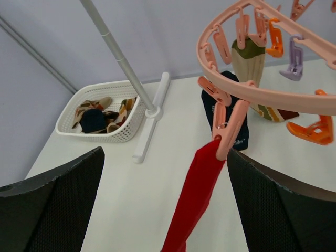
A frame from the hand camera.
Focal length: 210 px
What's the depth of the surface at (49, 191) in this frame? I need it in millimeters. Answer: 80 mm.
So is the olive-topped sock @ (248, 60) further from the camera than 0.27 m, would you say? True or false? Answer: True.
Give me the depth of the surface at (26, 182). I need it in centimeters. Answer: 8.4 cm.
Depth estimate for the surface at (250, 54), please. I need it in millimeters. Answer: 378 mm.
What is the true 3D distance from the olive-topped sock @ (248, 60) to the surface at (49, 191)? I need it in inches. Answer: 15.5 in.
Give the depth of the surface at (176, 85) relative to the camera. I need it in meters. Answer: 0.767 m.
